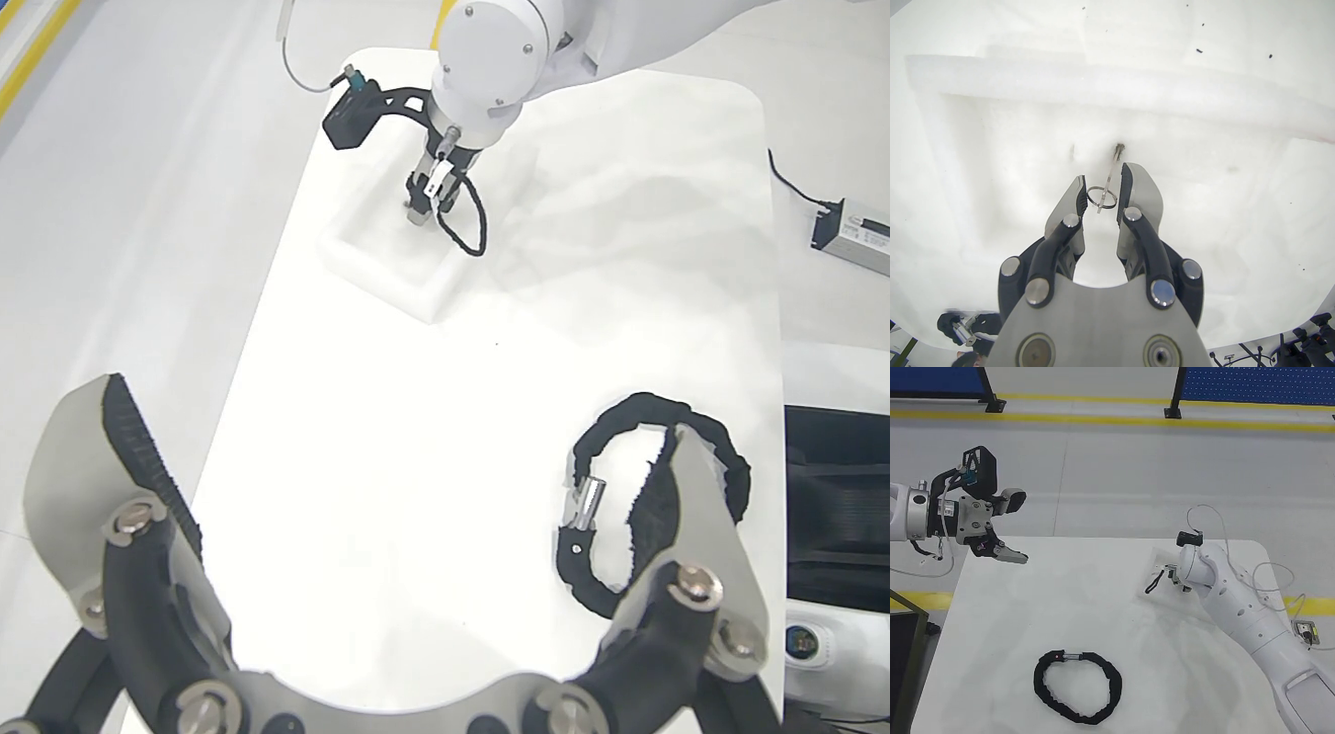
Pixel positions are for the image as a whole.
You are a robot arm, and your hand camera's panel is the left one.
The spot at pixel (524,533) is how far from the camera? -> roughly 47.7 cm
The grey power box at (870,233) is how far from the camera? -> roughly 132.1 cm
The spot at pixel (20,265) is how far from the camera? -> roughly 132.9 cm
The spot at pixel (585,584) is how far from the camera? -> roughly 44.2 cm
